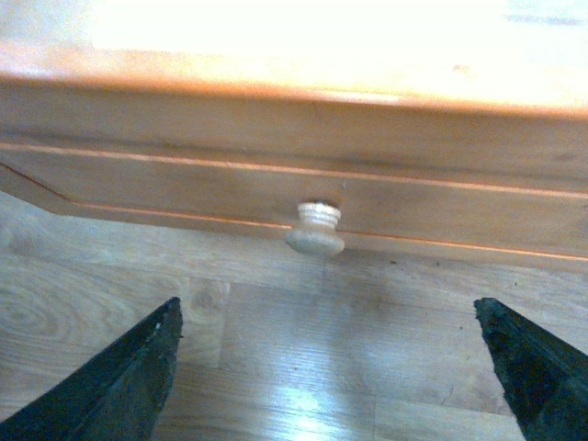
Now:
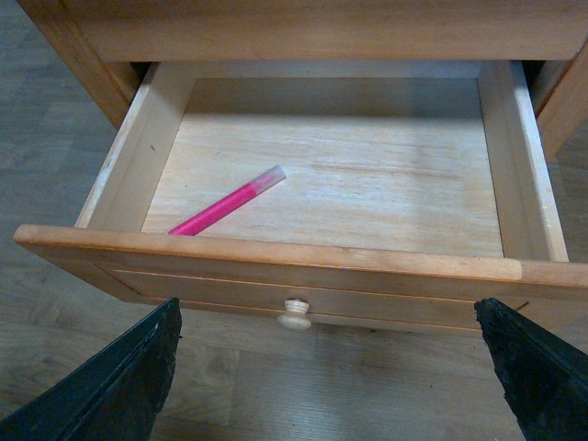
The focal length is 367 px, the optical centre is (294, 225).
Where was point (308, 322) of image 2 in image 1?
[340, 242]
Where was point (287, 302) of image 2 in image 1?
[303, 207]
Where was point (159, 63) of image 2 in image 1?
out of view
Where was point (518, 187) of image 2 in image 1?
out of view
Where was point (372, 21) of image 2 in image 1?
out of view
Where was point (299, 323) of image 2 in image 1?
[326, 243]
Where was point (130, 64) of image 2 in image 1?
out of view
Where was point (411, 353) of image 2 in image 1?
[438, 289]
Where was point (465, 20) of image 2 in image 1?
out of view
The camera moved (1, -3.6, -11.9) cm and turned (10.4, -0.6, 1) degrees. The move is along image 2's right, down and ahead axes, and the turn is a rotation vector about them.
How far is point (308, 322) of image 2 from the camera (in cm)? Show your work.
Same point in image 1: (340, 242)
Lens distortion: small
Without the rotation = (340, 242) rotated by (-10.4, 0.6, -1) degrees = (346, 309)
Parallax in x = 346 − 308 = 38 px
Pixels from centre = 346 − 294 = 52 px
Depth = (focal length × move right − pixels from centre × move ahead) / parallax = (367 × 1 − 52 × (-11.9)) / 38 = (367 − (-618.8)) / 38 = 985.8 / 38 = 25.9 cm
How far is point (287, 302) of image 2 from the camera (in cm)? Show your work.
Same point in image 1: (303, 207)
Lens distortion: small
Without the rotation = (303, 207) rotated by (-10.4, 0.6, -1) degrees = (307, 274)
Parallax in y = 274 − 302 = -28 px
Pixels from centre = 274 − 225 = 49 px
Depth = (focal length × move down − pixels from centre × move ahead) / parallax = (367 × (-3.6) − 49 × (-11.9)) / (-28) = (-1321.2 − (-583.1)) / (-28) = -738.1 / (-28) = 26.4 cm
